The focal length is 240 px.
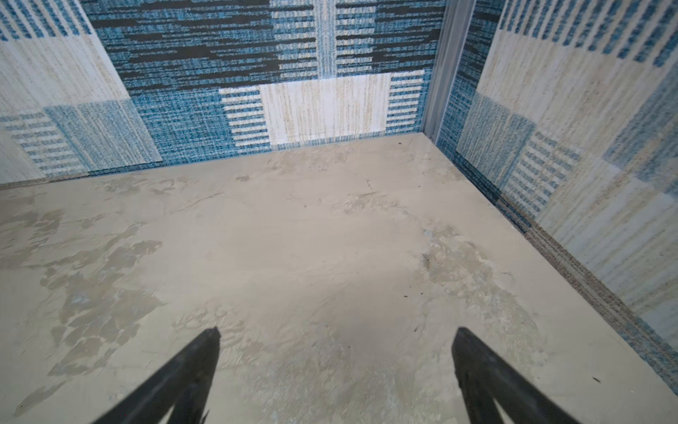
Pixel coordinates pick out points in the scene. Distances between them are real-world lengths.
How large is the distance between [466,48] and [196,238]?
0.529m

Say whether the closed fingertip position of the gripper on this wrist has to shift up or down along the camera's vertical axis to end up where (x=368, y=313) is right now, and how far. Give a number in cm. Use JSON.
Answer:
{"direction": "down", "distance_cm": 5.1}

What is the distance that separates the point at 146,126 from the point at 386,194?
0.443 meters

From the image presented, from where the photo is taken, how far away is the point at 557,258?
1.044 feet

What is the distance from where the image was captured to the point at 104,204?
0.372 metres

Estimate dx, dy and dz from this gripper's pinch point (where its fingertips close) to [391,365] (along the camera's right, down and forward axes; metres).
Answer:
(0.052, 0.082, 0.121)

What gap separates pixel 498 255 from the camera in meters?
0.295

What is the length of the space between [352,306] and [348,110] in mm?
376

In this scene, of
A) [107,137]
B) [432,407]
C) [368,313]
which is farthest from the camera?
[107,137]

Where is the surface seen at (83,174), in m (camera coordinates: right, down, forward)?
(-0.477, -0.062, 0.452)

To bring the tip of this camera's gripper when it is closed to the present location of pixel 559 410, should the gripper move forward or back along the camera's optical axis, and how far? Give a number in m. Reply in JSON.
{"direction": "back", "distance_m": 0.035}

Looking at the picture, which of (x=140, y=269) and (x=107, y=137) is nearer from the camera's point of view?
(x=140, y=269)

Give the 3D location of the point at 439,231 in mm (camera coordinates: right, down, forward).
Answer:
(140, 29, 323)

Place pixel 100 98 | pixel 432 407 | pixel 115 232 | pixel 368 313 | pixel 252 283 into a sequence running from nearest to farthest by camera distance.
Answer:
pixel 432 407, pixel 368 313, pixel 252 283, pixel 115 232, pixel 100 98

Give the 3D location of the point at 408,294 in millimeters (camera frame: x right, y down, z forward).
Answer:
(80, 87, 262)

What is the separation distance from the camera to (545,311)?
0.807ft

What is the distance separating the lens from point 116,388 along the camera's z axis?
0.677 ft

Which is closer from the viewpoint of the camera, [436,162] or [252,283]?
[252,283]

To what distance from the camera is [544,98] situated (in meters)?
0.310

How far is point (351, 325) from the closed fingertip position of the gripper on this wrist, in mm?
158

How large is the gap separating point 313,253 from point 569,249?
326 mm

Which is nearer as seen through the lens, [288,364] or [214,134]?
[288,364]

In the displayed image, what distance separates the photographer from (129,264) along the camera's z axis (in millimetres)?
295

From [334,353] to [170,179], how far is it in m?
0.385

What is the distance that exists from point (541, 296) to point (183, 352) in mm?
328

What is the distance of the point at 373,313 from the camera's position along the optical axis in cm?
24.8

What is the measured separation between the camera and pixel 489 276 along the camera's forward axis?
0.276 meters
